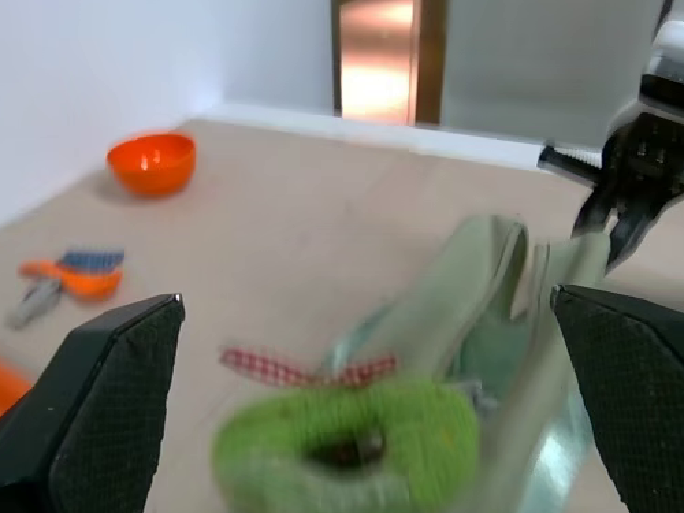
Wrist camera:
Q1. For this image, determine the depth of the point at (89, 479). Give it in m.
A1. The depth is 0.063 m.

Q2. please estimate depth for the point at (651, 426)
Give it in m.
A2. The depth is 0.075 m.

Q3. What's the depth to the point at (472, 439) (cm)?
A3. 20.6 cm from the camera.

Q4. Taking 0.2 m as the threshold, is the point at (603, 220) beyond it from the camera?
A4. Yes.

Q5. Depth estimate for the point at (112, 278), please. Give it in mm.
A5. Estimated at 480 mm.

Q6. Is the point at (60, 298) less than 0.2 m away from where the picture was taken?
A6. No.

